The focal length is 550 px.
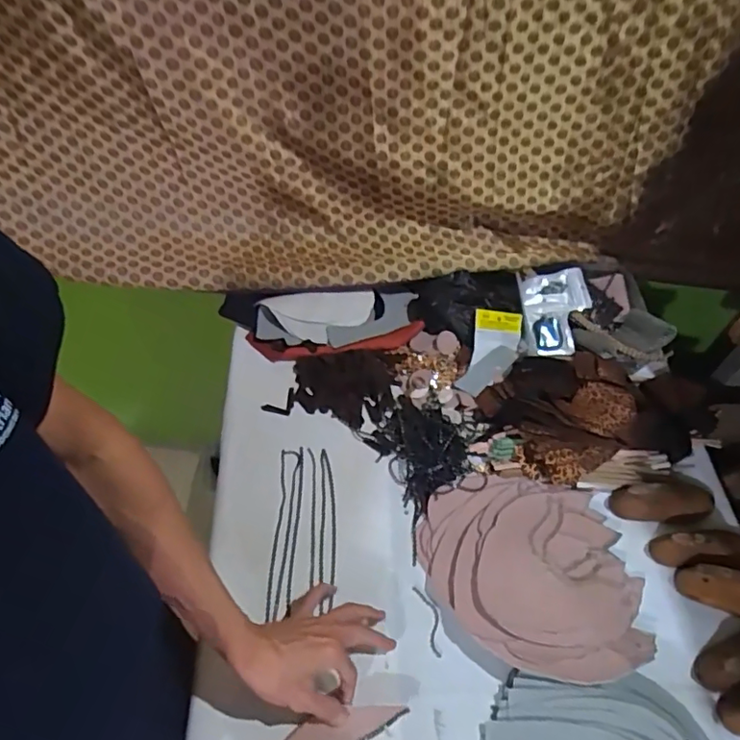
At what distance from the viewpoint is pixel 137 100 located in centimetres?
75.9

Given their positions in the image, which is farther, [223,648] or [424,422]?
[424,422]

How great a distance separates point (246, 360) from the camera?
0.843 m

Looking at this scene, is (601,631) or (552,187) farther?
(552,187)

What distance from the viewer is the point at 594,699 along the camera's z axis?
562 millimetres

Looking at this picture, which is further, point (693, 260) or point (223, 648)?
point (693, 260)

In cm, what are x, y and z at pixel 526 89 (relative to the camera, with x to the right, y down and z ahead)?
(21.3, -38.3, 75.8)

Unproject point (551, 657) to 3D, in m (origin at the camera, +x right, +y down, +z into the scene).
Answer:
(0.192, 0.304, 0.587)

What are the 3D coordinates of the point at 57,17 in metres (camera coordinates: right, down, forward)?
(-0.378, -0.426, 0.671)

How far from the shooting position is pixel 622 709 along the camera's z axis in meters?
0.550

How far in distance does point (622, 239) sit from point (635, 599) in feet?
1.975

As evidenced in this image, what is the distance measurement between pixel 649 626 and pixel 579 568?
0.110 metres

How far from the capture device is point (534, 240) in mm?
986

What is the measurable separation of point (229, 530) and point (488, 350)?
444 millimetres

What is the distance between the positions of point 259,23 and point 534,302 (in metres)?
0.552

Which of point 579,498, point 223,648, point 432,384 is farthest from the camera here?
point 432,384

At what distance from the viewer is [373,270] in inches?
34.71

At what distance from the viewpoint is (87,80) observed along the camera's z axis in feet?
2.433

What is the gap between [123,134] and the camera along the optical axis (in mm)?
811

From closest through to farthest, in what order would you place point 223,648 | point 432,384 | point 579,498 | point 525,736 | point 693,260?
point 223,648 < point 525,736 < point 579,498 < point 432,384 < point 693,260

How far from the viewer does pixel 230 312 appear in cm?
88.6

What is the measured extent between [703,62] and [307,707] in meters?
0.895

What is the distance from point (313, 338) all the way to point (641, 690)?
59.7cm
